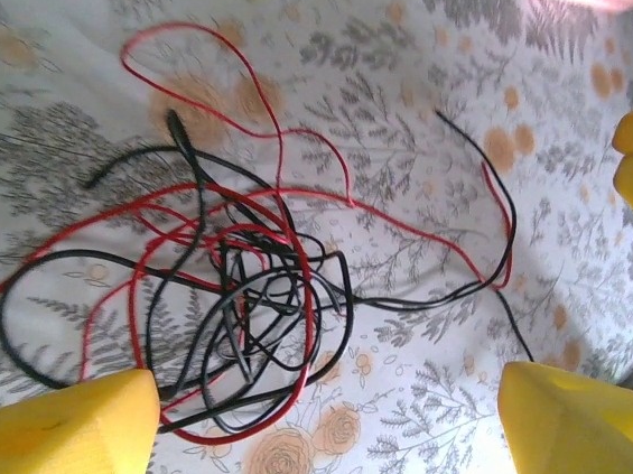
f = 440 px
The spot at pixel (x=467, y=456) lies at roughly 0.315 meters from the camera.
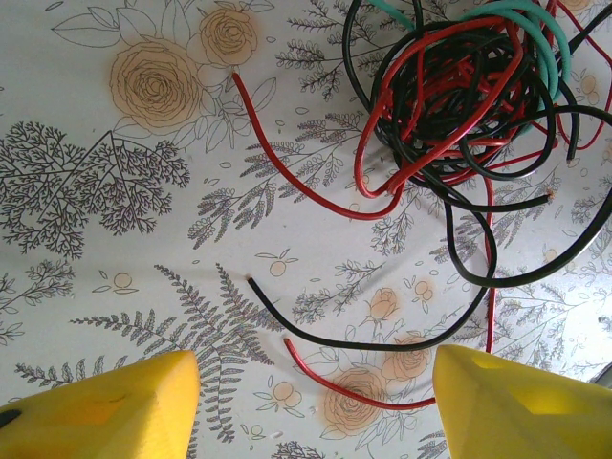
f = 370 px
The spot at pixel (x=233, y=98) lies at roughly 0.179 meters from the camera.
